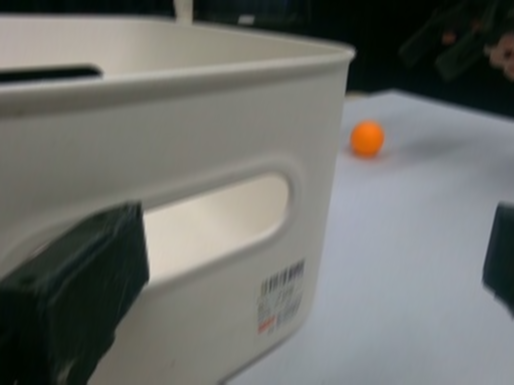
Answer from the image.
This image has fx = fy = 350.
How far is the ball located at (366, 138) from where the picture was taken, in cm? About 41.3 centimetres
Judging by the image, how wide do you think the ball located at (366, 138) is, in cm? About 4.0 centimetres
